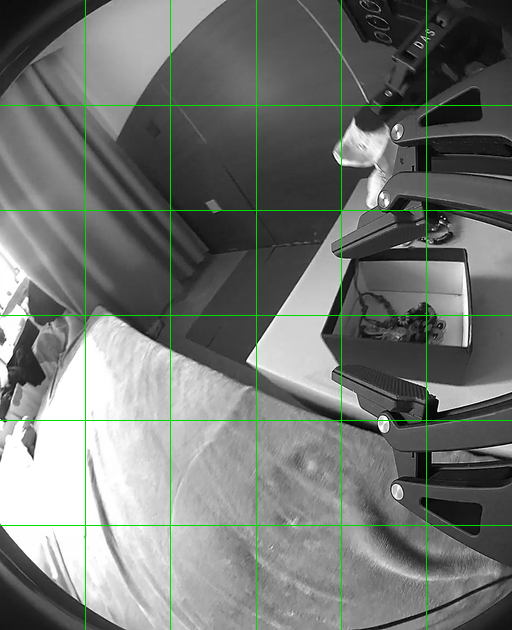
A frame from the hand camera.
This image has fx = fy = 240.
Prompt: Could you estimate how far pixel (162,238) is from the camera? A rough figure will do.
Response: About 138 centimetres.

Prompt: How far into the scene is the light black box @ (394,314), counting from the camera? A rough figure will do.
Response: About 22 centimetres.

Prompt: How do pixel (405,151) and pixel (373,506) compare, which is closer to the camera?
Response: Pixel (405,151).

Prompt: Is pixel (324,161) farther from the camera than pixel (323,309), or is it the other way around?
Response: Pixel (324,161).

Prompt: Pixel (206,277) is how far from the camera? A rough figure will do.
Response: About 157 centimetres.

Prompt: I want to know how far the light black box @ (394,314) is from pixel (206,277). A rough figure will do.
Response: About 148 centimetres.

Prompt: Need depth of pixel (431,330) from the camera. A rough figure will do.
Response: About 17 centimetres.

